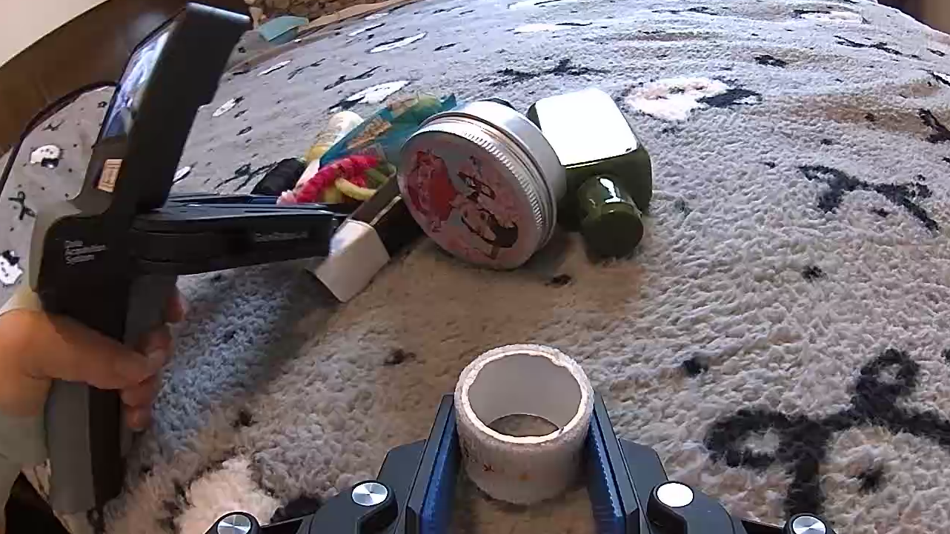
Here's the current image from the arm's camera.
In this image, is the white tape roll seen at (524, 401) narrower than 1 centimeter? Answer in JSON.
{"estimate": false}
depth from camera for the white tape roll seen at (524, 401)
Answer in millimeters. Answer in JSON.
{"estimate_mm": 117}
